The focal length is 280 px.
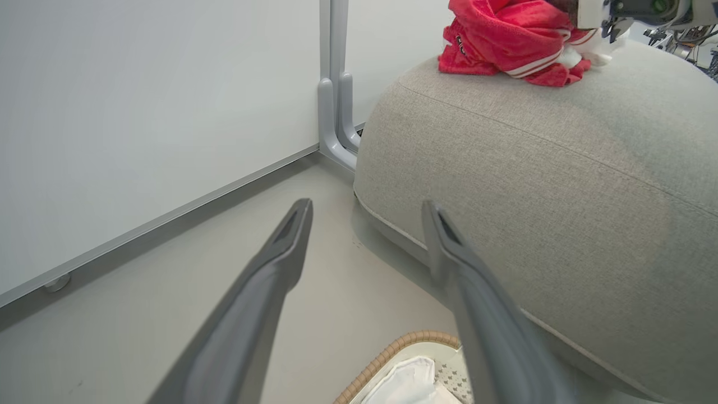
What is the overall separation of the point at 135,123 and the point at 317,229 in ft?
1.122

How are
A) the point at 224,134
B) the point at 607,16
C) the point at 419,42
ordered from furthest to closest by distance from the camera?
the point at 419,42 > the point at 224,134 > the point at 607,16

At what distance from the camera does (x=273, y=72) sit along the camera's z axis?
19.16 inches

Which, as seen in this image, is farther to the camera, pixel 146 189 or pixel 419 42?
pixel 419 42

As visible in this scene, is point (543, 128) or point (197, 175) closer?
point (543, 128)

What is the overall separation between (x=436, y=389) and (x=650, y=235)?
274 millimetres

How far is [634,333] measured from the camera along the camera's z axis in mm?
270

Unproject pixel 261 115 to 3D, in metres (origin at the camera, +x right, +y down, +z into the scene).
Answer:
(-0.186, -0.148, 0.520)

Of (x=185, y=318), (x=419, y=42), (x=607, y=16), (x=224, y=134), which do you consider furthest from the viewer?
(x=419, y=42)

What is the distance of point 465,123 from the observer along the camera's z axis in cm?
32.7

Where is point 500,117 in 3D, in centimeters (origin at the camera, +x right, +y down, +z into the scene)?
(16.1, -8.7, 31.2)

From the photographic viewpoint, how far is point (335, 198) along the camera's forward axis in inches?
25.16

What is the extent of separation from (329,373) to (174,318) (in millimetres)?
242

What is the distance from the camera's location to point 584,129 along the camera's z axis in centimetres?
28.3

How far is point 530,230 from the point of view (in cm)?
30.9

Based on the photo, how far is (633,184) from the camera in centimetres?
25.2

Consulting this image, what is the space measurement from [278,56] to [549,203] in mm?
465

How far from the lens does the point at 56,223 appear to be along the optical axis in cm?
35.8

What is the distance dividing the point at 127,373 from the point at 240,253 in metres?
0.216

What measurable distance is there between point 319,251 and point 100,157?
35.8 centimetres

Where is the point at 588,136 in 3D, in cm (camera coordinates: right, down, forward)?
(23.7, -6.0, 27.9)

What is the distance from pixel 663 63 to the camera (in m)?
0.346

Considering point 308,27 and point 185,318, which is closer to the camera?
point 185,318
